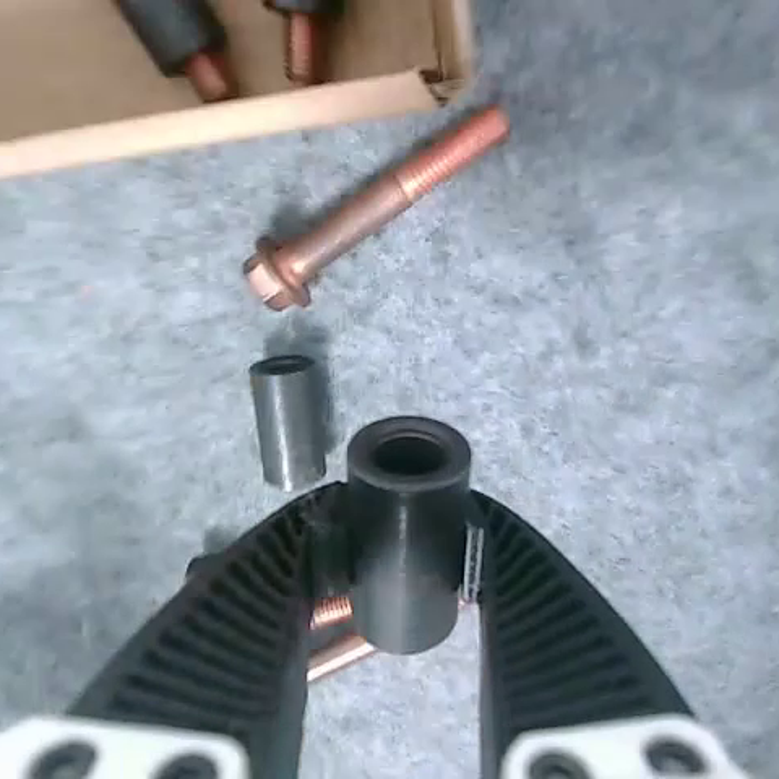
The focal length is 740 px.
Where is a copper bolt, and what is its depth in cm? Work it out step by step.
Pixel: (375, 210)
Edges: (252, 289), (486, 153)
Span in the image = sqrt((486 - 252)^2 + (289 - 153)^2) = 271 px
Physical span: about 6.8 cm
Distance from the camera = focal length * physical span / span in the image = 740 * 6.8 / 271 = 18.6 cm
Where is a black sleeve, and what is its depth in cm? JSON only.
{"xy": [403, 560], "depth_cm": 11.5}
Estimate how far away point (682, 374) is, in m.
0.20
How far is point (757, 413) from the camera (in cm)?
20.6
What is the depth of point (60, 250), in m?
0.20
